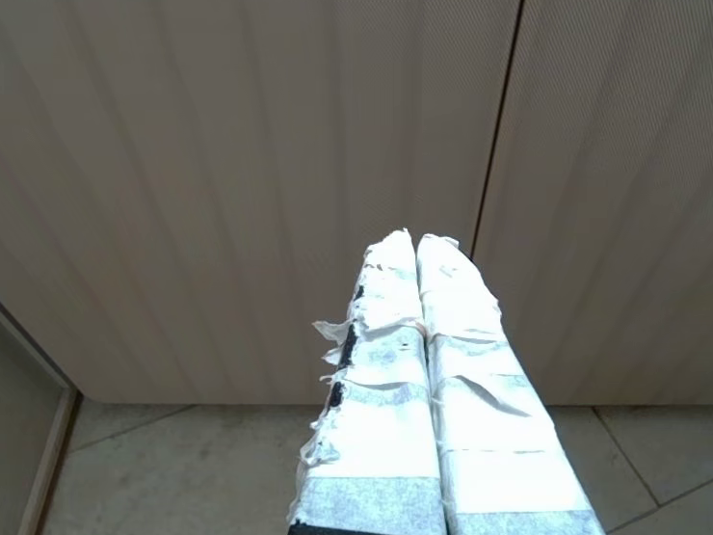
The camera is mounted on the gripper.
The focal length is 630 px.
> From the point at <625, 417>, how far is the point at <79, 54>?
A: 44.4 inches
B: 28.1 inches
B
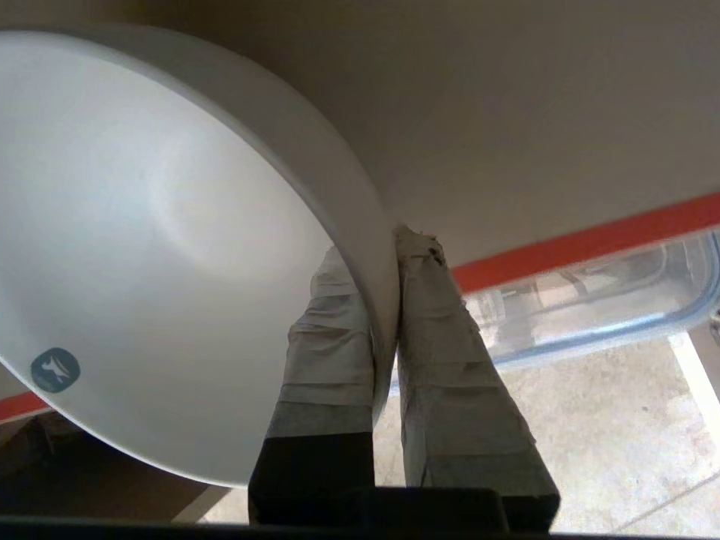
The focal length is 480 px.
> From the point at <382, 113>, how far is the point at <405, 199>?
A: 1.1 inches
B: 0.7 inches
A
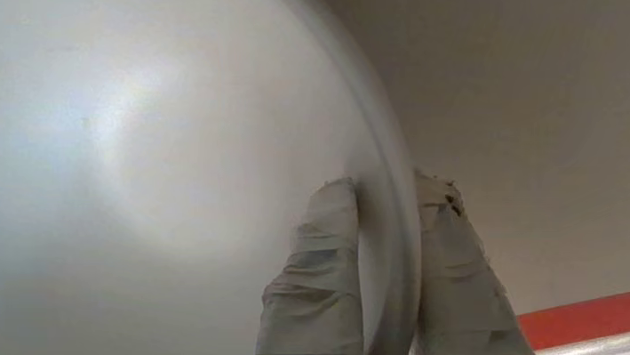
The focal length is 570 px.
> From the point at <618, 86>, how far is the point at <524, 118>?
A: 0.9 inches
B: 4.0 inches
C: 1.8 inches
A
